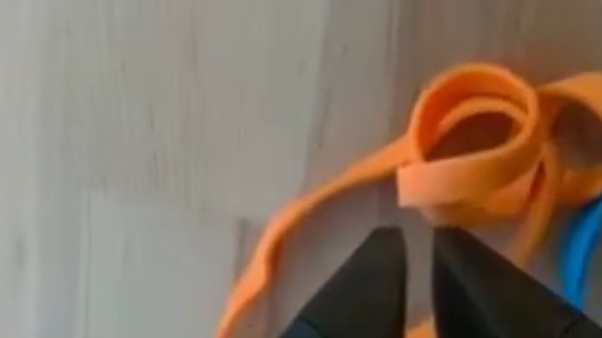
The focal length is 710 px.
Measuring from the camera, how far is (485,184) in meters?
0.10

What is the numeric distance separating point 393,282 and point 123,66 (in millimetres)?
72

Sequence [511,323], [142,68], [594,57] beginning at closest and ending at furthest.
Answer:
[511,323] → [594,57] → [142,68]

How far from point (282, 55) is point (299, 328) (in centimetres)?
6.2

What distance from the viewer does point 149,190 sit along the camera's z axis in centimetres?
13.7

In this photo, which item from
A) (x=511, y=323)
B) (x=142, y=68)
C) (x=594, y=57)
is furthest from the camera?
(x=142, y=68)

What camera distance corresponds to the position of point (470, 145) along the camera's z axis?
11.5cm

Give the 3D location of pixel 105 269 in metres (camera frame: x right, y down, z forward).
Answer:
(-0.038, 0.020, 0.143)

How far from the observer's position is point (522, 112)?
10.7 cm

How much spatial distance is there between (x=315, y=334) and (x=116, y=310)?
0.277ft

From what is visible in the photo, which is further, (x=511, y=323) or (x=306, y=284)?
(x=306, y=284)

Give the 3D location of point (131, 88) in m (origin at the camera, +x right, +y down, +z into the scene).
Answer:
(-0.031, -0.015, 0.133)

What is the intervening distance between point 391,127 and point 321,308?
0.164 feet

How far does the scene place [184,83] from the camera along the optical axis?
130 millimetres

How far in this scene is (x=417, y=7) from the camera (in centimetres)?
11.4

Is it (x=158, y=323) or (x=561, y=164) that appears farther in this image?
(x=158, y=323)

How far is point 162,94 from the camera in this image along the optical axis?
13.1cm

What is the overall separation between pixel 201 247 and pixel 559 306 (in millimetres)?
77

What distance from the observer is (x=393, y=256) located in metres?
0.09

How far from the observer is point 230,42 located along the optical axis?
125 millimetres

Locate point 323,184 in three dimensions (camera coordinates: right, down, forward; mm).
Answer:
(4, 3, 126)

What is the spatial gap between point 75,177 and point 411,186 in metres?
0.07

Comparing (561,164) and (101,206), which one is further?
(101,206)
